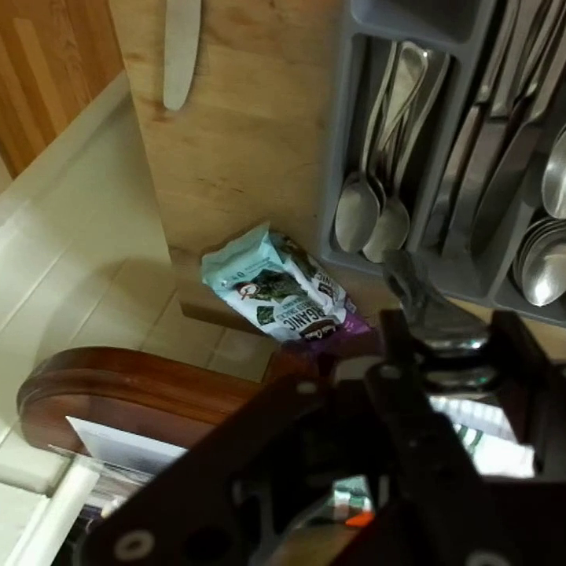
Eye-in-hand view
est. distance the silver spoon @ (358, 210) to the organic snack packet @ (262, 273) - 4 inches.
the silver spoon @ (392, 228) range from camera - 16 inches.
